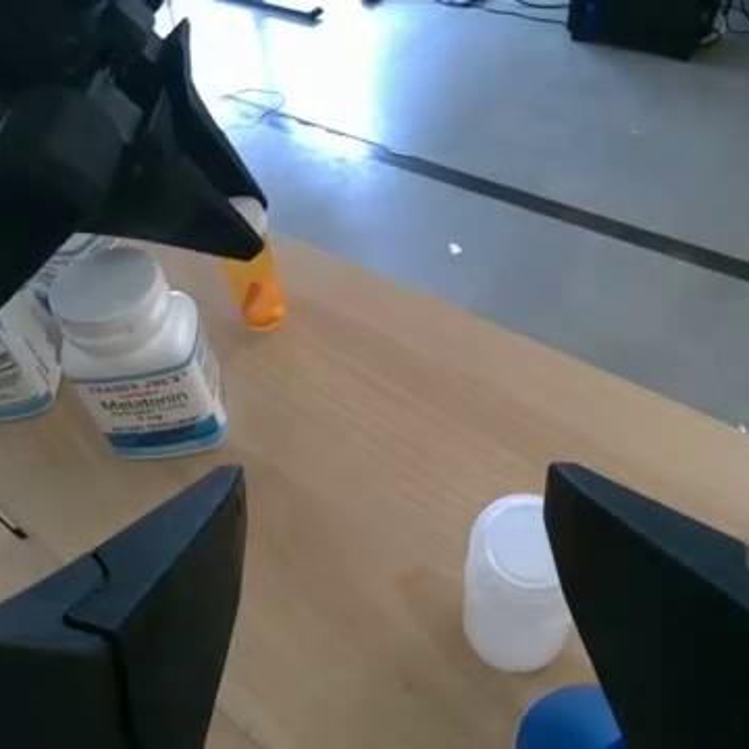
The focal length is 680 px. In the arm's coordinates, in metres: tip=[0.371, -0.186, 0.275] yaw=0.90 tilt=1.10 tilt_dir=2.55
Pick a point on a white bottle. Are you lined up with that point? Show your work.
White bottle: pixel (517, 589)
Going straight down, the gripper lands at: (440, 726)
Gap right in the picture ≈ 0.023 m
Gap up in the picture ≈ 0.016 m
Picture right, in the arm's axes = (cos(yaw), sin(yaw)) = (cos(0.90), sin(0.90)) = (0.622, 0.783)
Picture up, in the arm's axes = (-sin(yaw), cos(yaw)) = (-0.783, 0.622)
Move = gap right × picture right + gap up × picture up = 0.023 × (0.622, 0.783) + 0.016 × (-0.783, 0.622) = (0.002, 0.028) m
Goal = tip + move = (0.371, -0.186) + (0.002, 0.028) = (0.373, -0.158) m
Length of the move = √(0.002² + 0.028²) = 0.028 m
Lined up (within 0.02 m)? 0.028 ≥ 0.02, so no
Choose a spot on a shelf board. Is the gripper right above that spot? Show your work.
Shelf board: pixel (267, 437)
Going straight down, the gripper lands at: (440, 726)
Gap right in the picture ≈ -0.062 m
Gap up in the picture ≈ 0.112 m
Picture right, in the arm's axes = (cos(yaw), sin(yaw)) = (cos(0.90), sin(0.90)) = (0.622, 0.783)
Picture up, in the arm's axes = (-sin(yaw), cos(yaw)) = (-0.783, 0.622)
Move = gap right × picture right + gap up × picture up = -0.062 × (0.622, 0.783) + 0.112 × (-0.783, 0.622) = (-0.126, 0.021) m
Goal = tip + move = (0.371, -0.186) + (-0.126, 0.021) = (0.245, -0.165) m
Length of the move = √((-0.126)² + 0.021²) = 0.128 m
Lined up (within 0.02 m)? 0.128 ≥ 0.02, so no
